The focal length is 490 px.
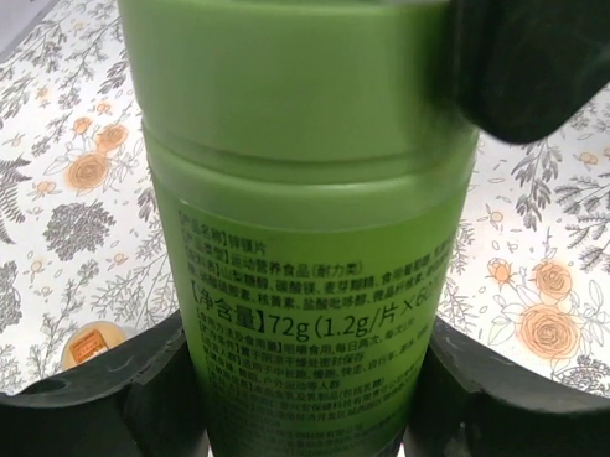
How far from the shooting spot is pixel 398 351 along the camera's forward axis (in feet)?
0.268

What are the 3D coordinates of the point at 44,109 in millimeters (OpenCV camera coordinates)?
(-264, -120, 492)

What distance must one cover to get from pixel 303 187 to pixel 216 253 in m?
0.018

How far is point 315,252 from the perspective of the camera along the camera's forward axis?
0.063m

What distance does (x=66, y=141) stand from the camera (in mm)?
470

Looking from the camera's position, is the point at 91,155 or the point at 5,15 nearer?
the point at 91,155

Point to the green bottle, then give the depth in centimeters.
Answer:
[300, 248], 6.2 centimeters

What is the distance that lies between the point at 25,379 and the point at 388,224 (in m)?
0.394

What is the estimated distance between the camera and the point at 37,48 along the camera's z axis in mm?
535

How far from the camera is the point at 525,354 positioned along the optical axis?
338mm

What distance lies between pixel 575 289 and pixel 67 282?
0.401m

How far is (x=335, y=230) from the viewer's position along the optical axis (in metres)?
0.061

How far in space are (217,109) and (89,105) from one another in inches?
19.41

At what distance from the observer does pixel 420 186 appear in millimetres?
62

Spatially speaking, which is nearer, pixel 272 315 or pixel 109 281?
pixel 272 315

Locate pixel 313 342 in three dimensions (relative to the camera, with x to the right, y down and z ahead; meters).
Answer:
(0.001, 0.017, 0.073)

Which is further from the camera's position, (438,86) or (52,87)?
(52,87)

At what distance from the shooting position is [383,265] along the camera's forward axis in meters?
0.067
